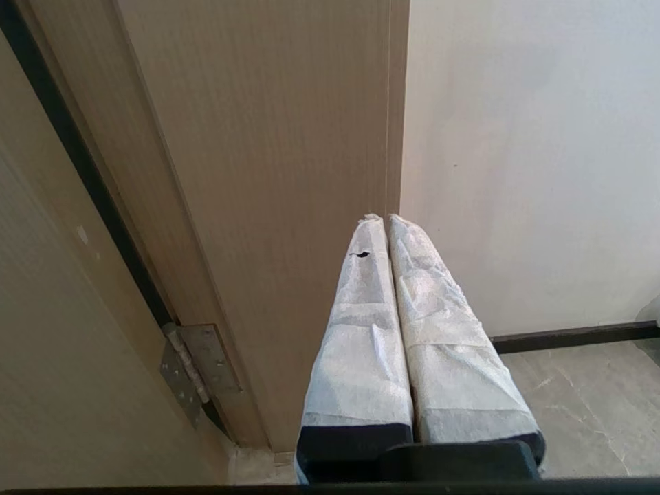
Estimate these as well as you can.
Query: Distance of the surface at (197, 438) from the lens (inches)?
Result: 23.3
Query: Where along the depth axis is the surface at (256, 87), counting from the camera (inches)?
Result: 13.3
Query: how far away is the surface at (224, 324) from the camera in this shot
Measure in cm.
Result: 52.7
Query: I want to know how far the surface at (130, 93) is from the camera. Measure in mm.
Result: 352
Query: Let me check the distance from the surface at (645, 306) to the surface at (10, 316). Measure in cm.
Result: 95.9
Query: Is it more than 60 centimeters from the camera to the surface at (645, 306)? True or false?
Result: True
